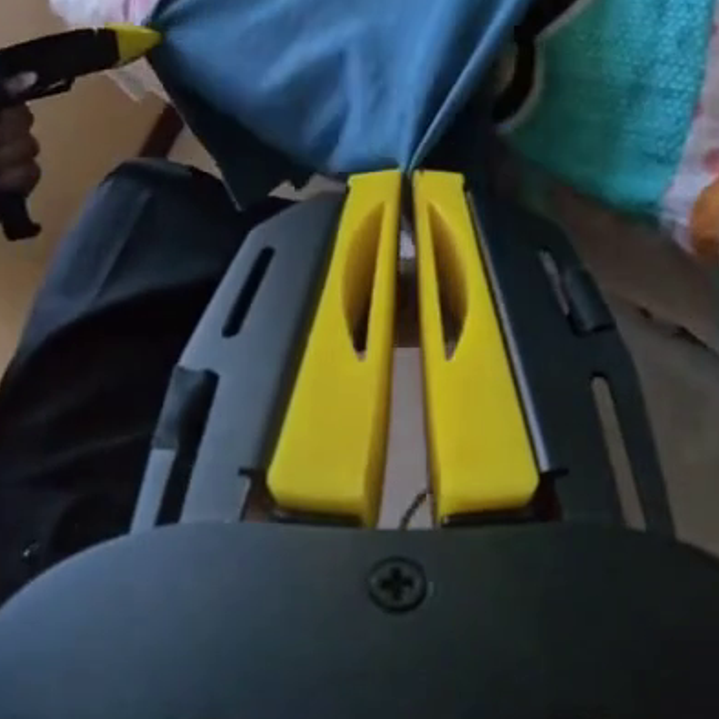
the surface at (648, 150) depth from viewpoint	16.3 cm
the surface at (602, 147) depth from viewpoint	17.6 cm
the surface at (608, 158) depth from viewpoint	17.7 cm
